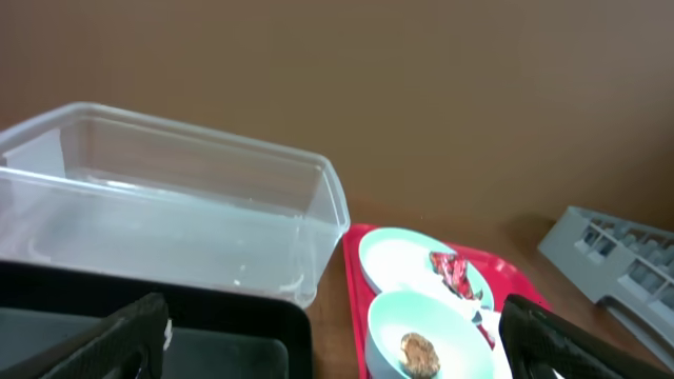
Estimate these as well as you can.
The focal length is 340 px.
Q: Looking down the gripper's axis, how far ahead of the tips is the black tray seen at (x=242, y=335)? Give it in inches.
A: ~5.7 in
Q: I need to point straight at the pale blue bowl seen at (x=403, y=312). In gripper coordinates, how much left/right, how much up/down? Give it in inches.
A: right 2.8 in; down 7.9 in
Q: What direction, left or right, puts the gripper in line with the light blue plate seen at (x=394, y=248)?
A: right
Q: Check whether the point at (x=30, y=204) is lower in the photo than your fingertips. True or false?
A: false
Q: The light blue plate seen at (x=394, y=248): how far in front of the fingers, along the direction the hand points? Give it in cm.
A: ~34.4 cm
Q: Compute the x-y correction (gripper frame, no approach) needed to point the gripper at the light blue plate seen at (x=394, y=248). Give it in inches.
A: right 3.3 in; down 8.9 in
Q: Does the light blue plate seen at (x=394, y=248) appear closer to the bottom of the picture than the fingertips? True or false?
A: false
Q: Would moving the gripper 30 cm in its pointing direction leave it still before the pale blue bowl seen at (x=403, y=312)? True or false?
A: false
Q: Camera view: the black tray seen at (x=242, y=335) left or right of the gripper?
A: left
